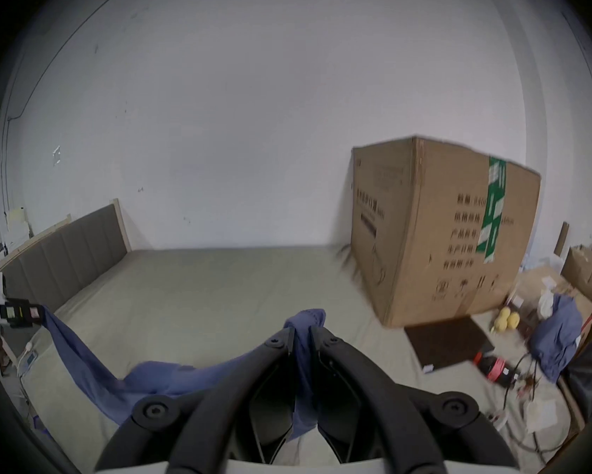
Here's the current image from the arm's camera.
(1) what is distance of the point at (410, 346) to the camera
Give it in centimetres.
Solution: It's about 42.7 centimetres away.
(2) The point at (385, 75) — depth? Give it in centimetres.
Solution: 71.6 centimetres.
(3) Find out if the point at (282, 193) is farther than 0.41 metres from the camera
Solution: yes
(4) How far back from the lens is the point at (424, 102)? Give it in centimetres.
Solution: It's 74.2 centimetres away.
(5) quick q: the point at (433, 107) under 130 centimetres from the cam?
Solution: yes
